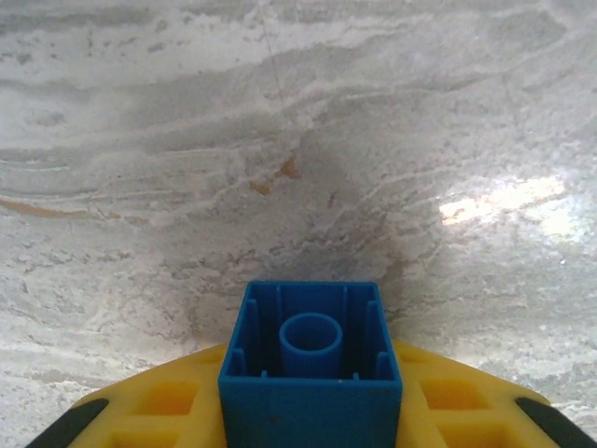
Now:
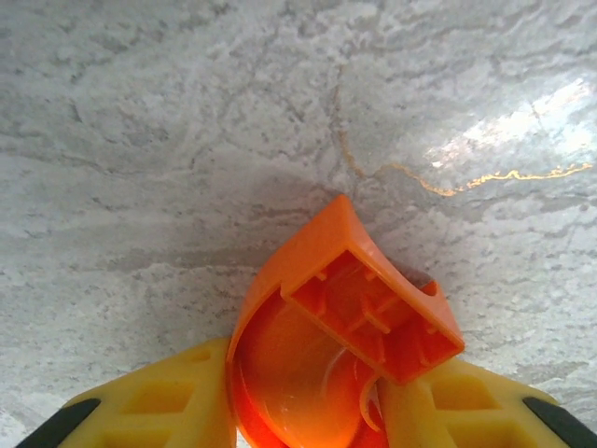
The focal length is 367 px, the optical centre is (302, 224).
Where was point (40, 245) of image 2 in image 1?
out of view
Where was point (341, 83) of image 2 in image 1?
[198, 305]
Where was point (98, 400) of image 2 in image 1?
on the gripper
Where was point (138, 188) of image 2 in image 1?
[61, 335]
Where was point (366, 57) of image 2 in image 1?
[213, 295]
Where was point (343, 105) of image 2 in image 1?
[199, 317]
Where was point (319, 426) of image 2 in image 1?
out of view
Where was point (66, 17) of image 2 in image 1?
[28, 241]
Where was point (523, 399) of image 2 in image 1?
on the gripper
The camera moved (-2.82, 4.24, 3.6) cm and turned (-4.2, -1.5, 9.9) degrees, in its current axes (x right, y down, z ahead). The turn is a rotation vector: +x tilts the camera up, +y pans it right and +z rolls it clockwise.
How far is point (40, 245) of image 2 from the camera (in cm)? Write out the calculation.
Match in image 1: out of view, so can't triangulate
Depth by eye ≈ 7.9 cm
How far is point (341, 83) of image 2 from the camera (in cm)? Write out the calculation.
Match in image 1: (198, 305)
Lens distortion: small
With the camera's turn undone = (198, 305) rotated by (4.2, 1.5, -9.9) degrees = (223, 292)
Shift in y = 292 - 83 = 209 px
Pixels from centre = 292 - 224 = 68 px
Depth = (focal length * move down - pixels from centre * move ahead) / shift = (367 * 4.24 - 68 * 3.6) / 209 = (1556.08 - 244.8) / 209 = 1311.28 / 209 = 6.3 cm
